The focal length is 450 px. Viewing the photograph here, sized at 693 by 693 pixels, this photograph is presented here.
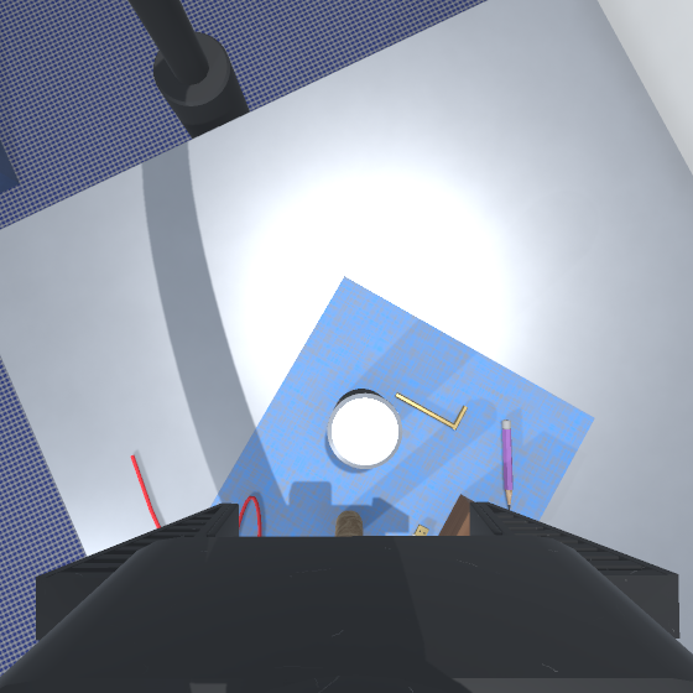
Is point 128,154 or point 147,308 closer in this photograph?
point 147,308

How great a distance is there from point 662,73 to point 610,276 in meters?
0.230

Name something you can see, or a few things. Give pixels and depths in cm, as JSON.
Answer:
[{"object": "pencil", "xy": [507, 459], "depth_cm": 49.6}, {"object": "hex key", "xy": [432, 413], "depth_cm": 50.4}, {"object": "can", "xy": [364, 430], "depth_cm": 38.8}]

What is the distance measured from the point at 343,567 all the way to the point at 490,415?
18.22 inches

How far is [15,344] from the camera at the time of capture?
520 millimetres

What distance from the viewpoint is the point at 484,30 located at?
535mm

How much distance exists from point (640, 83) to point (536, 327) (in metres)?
0.317

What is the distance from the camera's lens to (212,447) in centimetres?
51.0

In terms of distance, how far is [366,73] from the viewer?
534 mm

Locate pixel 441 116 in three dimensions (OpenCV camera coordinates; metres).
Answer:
(0.112, -0.272, 0.530)

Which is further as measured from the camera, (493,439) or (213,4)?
(213,4)

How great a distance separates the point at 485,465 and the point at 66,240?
0.552 meters

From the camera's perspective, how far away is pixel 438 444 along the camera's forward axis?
0.507m

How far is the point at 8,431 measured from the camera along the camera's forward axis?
1338 mm

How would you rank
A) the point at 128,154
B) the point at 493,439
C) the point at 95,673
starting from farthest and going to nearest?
the point at 128,154
the point at 493,439
the point at 95,673

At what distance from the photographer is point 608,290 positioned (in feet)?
1.690

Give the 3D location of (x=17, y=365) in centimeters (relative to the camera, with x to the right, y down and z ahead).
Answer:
(-38.1, 2.2, 51.8)

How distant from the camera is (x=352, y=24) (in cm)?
140.0
